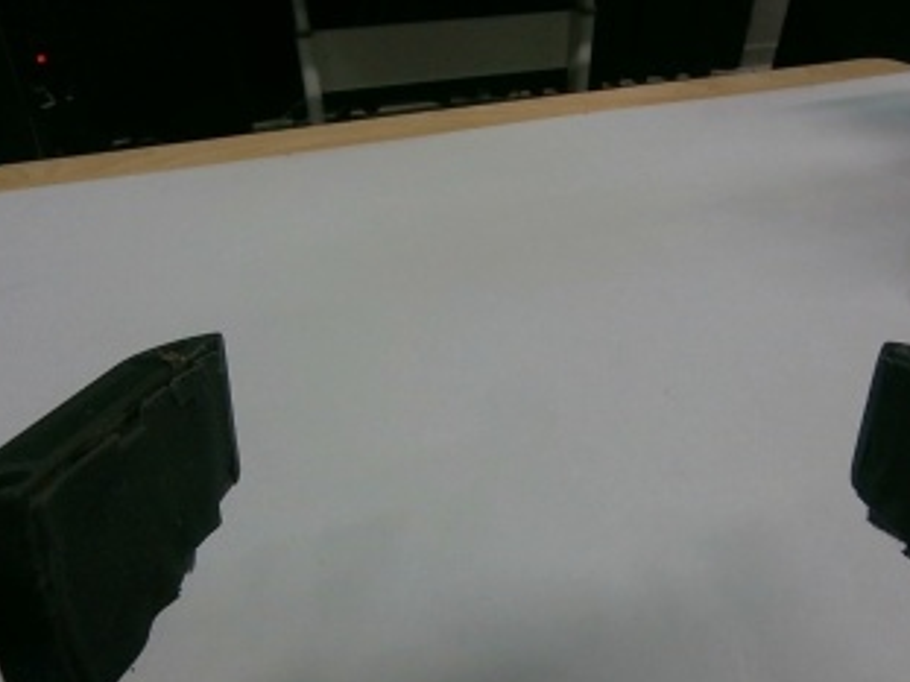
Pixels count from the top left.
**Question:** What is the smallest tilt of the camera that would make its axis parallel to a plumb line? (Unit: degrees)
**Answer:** 51°.

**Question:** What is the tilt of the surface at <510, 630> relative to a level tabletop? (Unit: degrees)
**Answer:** 0°.

